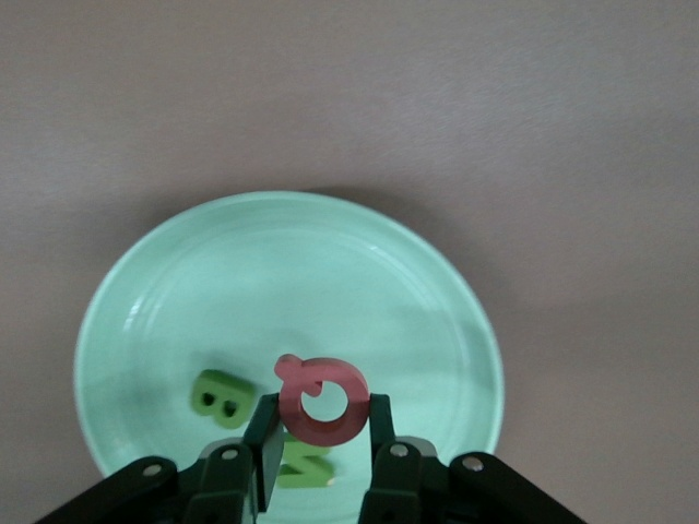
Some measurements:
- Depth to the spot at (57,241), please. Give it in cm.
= 20.7
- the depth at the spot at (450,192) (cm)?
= 19.5
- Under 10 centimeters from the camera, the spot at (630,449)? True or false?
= False.
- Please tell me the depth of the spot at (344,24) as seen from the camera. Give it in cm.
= 18.1
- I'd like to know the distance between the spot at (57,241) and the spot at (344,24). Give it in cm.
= 17.2
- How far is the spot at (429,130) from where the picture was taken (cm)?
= 18.9
